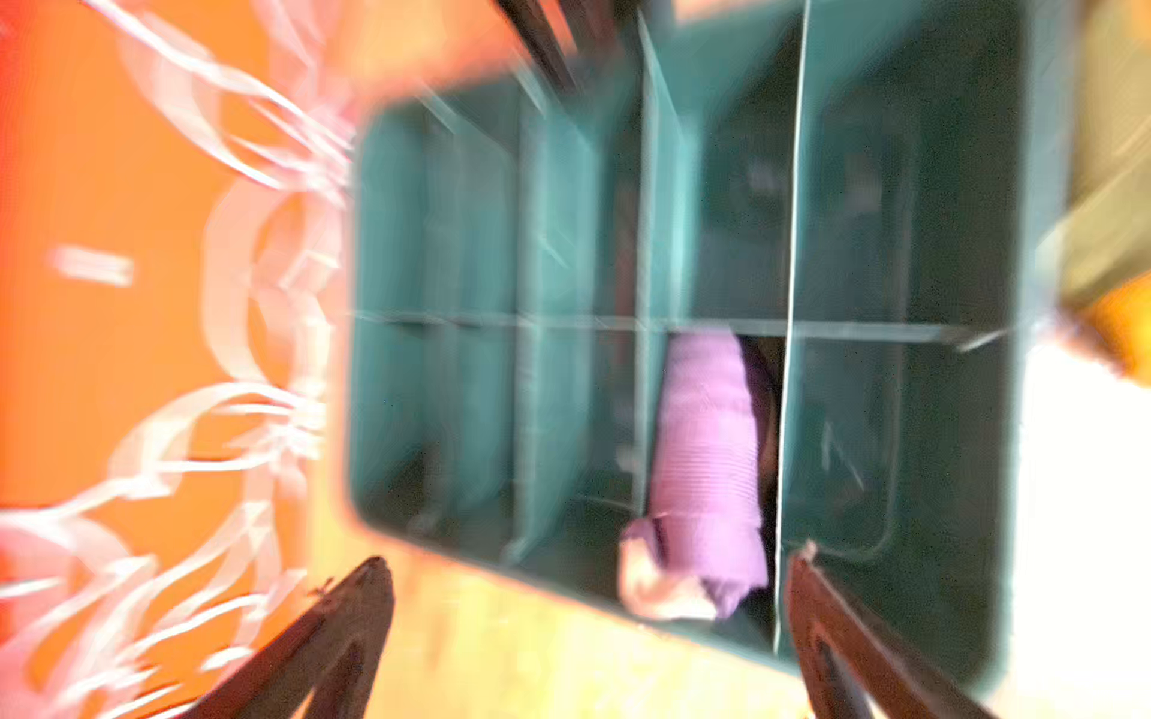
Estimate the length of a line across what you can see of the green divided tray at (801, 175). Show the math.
Physical span ≈ 29.9 cm
Edges: (354, 265), (1027, 347)
Span in the image = √((1027 − 354)² + (347 − 265)²) = 678 px
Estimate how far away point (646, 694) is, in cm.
25.6
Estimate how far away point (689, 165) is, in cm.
24.1
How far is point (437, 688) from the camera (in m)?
0.33
